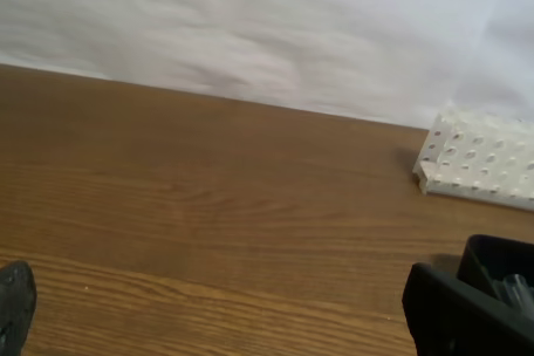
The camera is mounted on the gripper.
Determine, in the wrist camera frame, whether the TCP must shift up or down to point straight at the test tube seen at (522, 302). Down.
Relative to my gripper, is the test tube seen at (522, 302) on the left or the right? Right.
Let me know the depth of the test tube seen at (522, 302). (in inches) 12.2 in.
